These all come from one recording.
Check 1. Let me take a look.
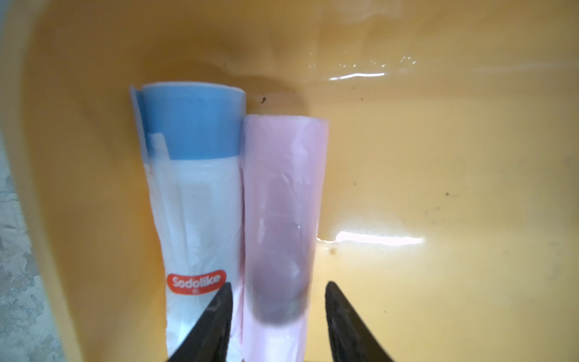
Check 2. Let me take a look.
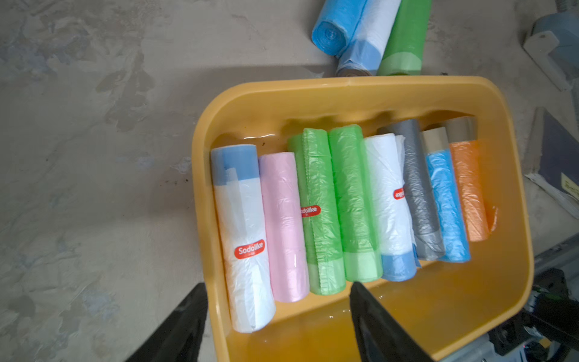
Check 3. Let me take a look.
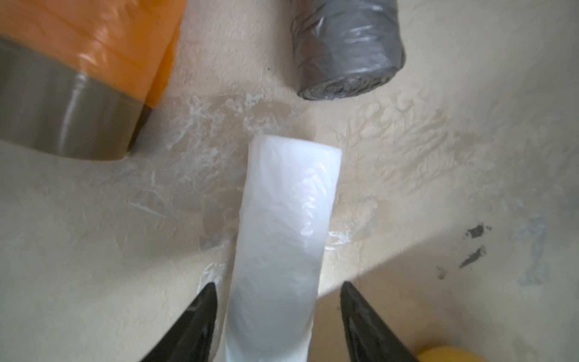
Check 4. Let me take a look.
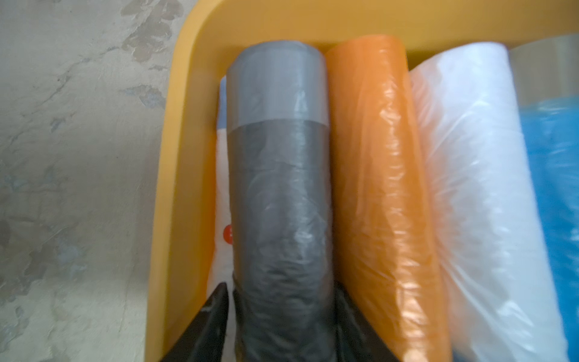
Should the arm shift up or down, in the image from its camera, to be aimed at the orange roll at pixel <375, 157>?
up
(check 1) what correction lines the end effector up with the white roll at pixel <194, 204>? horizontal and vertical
left 38 mm and up 37 mm
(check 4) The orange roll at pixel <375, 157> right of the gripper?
yes
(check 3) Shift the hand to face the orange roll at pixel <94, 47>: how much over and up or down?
left 63 mm and up 94 mm
